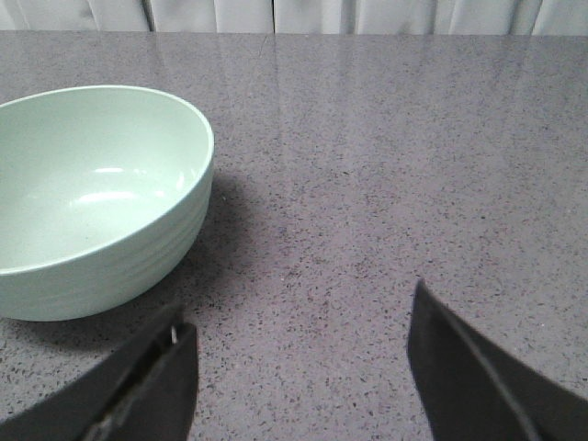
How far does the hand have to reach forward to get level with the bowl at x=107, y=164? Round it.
28 centimeters
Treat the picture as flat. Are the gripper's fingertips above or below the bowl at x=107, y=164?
Below
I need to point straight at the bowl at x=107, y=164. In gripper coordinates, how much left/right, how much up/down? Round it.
Left by 16 centimeters / down by 3 centimeters
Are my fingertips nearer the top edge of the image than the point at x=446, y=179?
No
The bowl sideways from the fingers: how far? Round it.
Left by 16 centimeters
